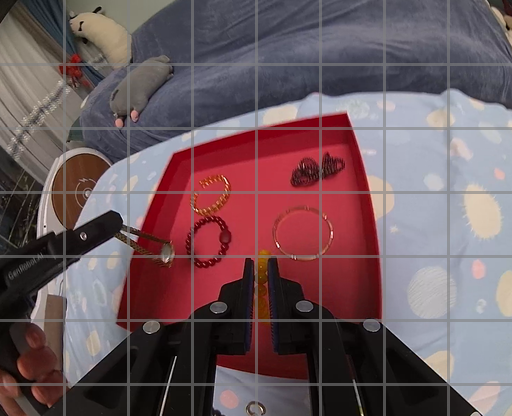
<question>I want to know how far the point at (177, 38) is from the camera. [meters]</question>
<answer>The z-distance from the camera to the point at (177, 38) is 0.955 meters.</answer>
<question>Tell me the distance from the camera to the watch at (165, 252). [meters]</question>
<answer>The z-distance from the camera to the watch at (165, 252) is 0.200 meters.</answer>
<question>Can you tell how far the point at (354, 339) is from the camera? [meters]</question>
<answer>The estimated depth of the point at (354, 339) from the camera is 0.059 meters.</answer>
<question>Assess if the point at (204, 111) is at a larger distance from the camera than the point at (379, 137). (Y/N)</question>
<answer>Y.</answer>
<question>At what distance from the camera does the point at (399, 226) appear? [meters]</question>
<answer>Relative to the camera, the point at (399, 226) sits at a depth of 0.167 meters.</answer>
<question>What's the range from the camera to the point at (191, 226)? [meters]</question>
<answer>The point at (191, 226) is at a depth of 0.267 meters.</answer>
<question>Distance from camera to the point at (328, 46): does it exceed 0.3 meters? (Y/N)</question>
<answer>Y.</answer>
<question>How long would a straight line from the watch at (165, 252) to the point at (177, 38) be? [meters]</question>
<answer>The 3D distance between the watch at (165, 252) and the point at (177, 38) comes to 1.372 meters.</answer>
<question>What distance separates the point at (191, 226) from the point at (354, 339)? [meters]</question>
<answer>distance from the point at (191, 226) to the point at (354, 339) is roughly 0.238 meters</answer>
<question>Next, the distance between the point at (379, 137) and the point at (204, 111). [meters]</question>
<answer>From the point at (379, 137) to the point at (204, 111) it is 0.715 meters.</answer>
